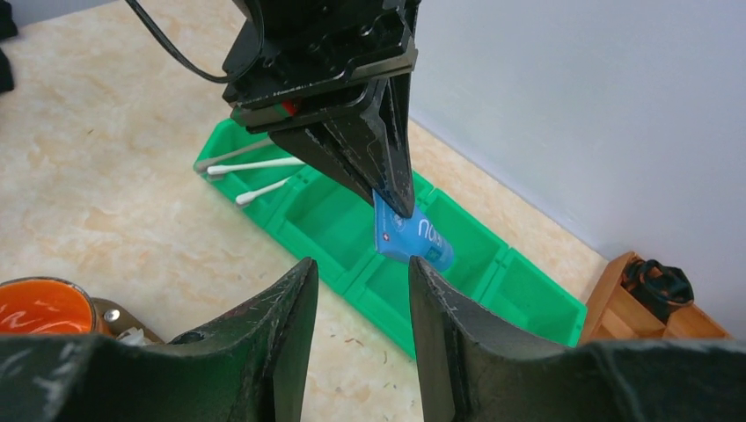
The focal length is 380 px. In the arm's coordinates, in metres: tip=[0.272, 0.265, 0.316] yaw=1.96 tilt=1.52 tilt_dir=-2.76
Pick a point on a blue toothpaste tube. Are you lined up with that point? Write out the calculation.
Blue toothpaste tube: at (407, 237)
Where the gripper would land if lowered straight down: (277, 407)
Gap right in the picture ≈ 0.032 m
Gap up in the picture ≈ 0.038 m
Picture right, in the arm's axes = (cos(yaw), sin(yaw)) = (cos(1.96), sin(1.96)) = (-0.379, 0.925)
Picture up, in the arm's axes = (-sin(yaw), cos(yaw)) = (-0.925, -0.379)
Move = gap right × picture right + gap up × picture up = 0.032 × (-0.379, 0.925) + 0.038 × (-0.925, -0.379) = (-0.047, 0.015) m
New position = tip + move = (0.272, 0.265) + (-0.047, 0.015) = (0.225, 0.280) m
Distance to move = √((-0.047)² + 0.015²) = 0.049 m
Lined up (within 0.02 m)? 0.049 ≥ 0.02, so no
